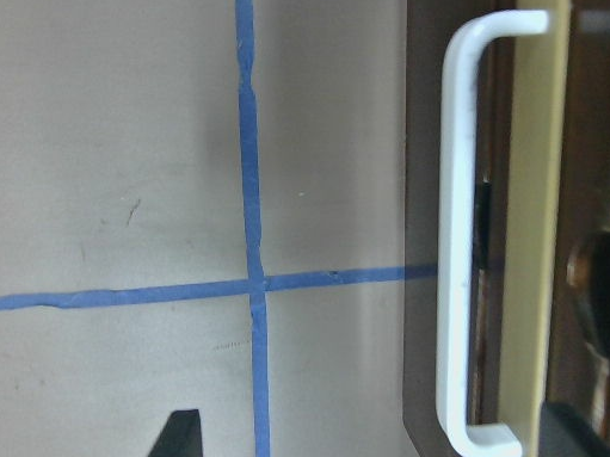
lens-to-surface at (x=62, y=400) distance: 35 cm
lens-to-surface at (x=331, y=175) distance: 34 cm
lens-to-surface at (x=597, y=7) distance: 16 cm
